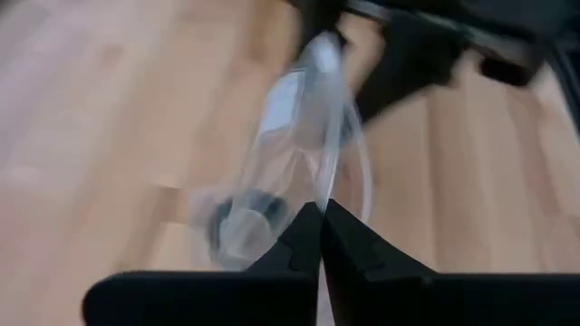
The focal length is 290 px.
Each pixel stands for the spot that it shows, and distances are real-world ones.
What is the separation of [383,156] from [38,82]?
0.415 metres

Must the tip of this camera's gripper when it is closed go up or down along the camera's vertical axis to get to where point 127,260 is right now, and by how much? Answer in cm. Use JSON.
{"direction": "down", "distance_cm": 6.0}

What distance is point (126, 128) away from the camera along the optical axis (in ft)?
1.033

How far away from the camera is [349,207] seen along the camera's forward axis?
0.259m

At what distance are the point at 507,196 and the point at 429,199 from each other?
0.070 meters

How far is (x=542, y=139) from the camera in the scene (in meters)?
0.287

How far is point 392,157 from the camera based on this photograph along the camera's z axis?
284 mm

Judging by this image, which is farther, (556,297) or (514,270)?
(514,270)

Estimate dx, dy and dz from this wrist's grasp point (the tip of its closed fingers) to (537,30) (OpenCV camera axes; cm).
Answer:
(8.9, -7.4, 0.7)

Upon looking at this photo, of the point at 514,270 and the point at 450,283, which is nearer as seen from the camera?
the point at 450,283

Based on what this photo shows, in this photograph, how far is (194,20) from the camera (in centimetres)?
40.8

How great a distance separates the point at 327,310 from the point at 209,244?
4.27 inches

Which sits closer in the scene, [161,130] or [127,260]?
[127,260]

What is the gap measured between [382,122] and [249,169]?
0.145m

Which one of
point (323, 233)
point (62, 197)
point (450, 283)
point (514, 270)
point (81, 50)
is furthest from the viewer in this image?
point (81, 50)

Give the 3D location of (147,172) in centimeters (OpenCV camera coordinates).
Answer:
(-14.1, 0.7, 28.6)

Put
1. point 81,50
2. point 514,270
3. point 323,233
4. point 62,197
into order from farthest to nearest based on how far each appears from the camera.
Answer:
point 81,50 > point 62,197 > point 514,270 > point 323,233

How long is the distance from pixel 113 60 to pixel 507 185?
462 mm

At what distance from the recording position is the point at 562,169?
0.269 meters

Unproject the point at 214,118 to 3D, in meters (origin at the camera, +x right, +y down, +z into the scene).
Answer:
(-0.084, -0.051, 0.317)

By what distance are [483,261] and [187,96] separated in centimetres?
33.0

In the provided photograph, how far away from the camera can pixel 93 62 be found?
37.0 centimetres

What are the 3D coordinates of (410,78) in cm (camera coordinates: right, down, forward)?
(6.6, -4.8, 16.1)

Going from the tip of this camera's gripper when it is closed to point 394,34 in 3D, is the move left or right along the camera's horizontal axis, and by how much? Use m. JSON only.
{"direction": "right", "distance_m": 0.045}

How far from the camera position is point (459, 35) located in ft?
0.448

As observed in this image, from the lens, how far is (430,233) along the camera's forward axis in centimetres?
24.5

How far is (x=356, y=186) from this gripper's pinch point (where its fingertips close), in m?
0.167
